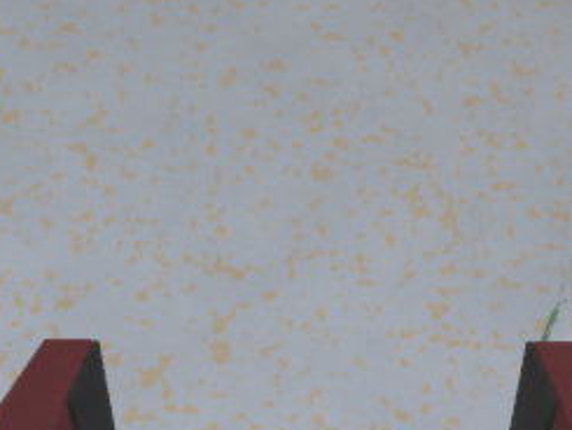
Farther one, the spot at column 547, row 78 or the spot at column 227, row 253? Answer in a sentence.
The farther one is the spot at column 547, row 78.

Using depth, how far is the spot at column 297, row 391 from the spot at column 358, row 73? Tell me briefly.
Around 199 millimeters.

In the actual world, the spot at column 547, row 78 is how far from the spot at column 169, row 169? Tell me briefly.
Straight line: 246 millimeters.

Tell me the distance between the camera and the spot at column 531, row 302. Tell me briefly.
Roughly 387 millimeters from the viewpoint.

